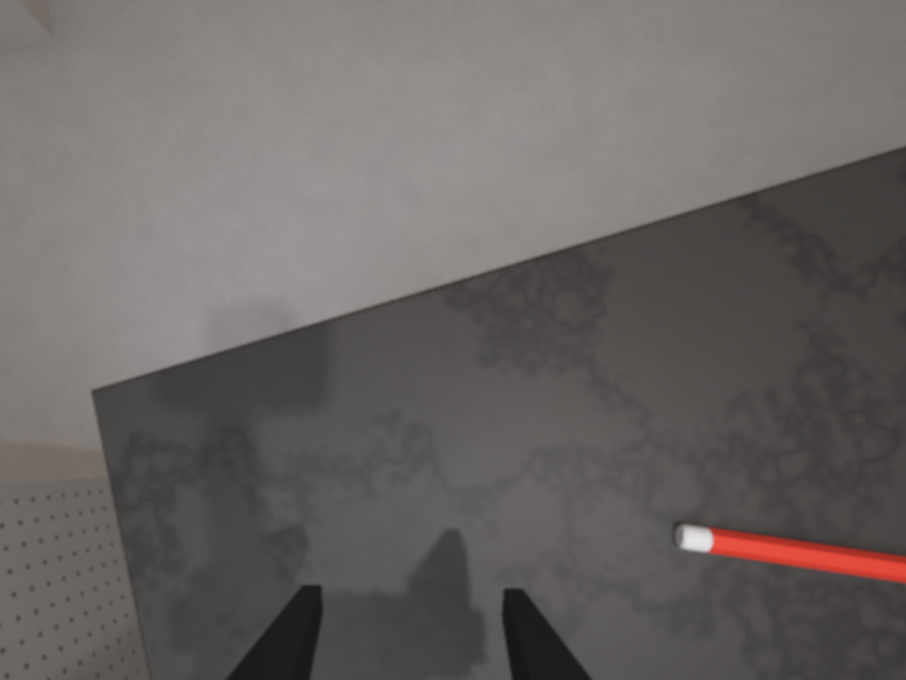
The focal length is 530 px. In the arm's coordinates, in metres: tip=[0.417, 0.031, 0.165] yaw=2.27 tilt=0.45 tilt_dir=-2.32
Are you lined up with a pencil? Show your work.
Pencil: pixel (797, 553)
Spot straight below the gripper: (423, 553)
Gap right in the picture ~ 0.144 m
Gap up in the picture ~ 0.005 m
Picture right, in the arm's axes = (cos(yaw), sin(yaw)) = (cos(2.27), sin(2.27)) = (-0.644, 0.765)
Picture up, in the arm's axes = (-sin(yaw), cos(yaw)) = (-0.765, -0.644)
Move = gap right * picture right + gap up * picture up = 0.144 * (-0.644, 0.765) + 0.005 * (-0.765, -0.644) = (-0.097, 0.107) m
Goal = tip + move = (0.417, 0.031) + (-0.097, 0.107) = (0.320, 0.138) m
Distance to move = sqrt((-0.097)**2 + 0.107**2) = 0.144 m
Lined up (within 0.02 m)? 0.144 >= 0.02, so no
